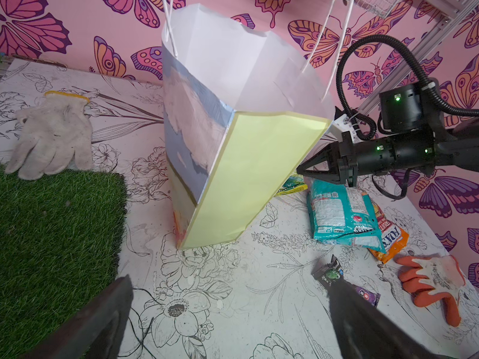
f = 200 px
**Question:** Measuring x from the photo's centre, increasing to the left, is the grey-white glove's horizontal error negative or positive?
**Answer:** positive

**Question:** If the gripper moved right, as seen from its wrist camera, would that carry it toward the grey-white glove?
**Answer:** no

